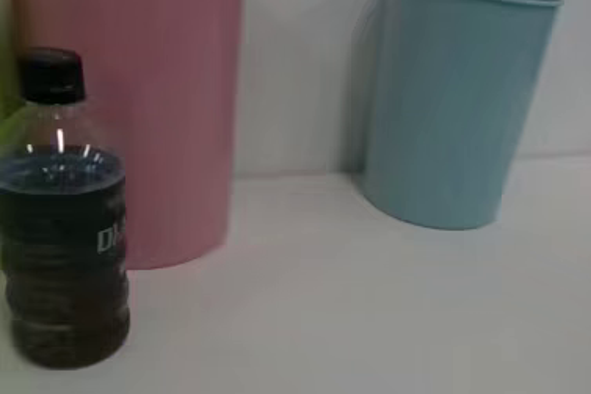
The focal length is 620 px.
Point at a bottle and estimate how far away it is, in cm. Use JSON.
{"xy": [63, 215], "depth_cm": 32.4}
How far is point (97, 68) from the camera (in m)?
0.40
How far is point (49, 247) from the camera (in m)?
0.33
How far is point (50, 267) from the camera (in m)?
0.34
